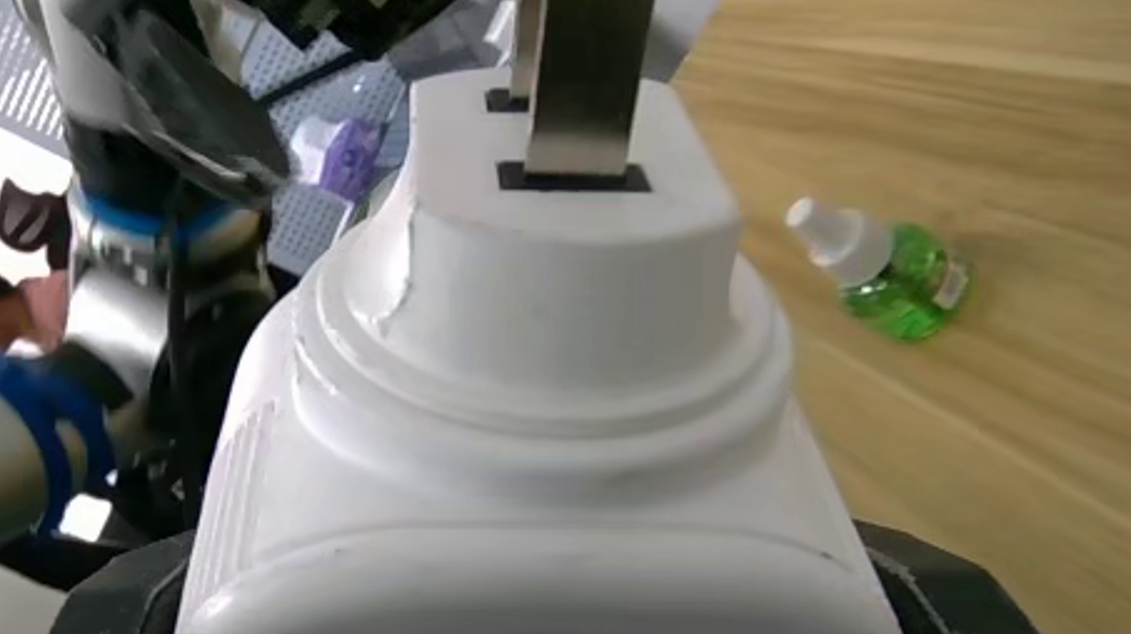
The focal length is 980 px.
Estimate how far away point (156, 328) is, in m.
0.350
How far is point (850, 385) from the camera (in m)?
0.478
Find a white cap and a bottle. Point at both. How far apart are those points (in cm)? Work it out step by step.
White cap: at (850, 243), depth: about 41.4 cm
Bottle: at (905, 285), depth: about 42.2 cm
Offset across the image: about 3.2 cm
Depth offset = 42.2 - 41.4 = 0.8 cm
Straight-line distance = sqrt(offset across the image^2 + depth offset^2) = sqrt(3.2^2 + 0.8^2) = 3.3 cm
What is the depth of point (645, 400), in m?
0.065
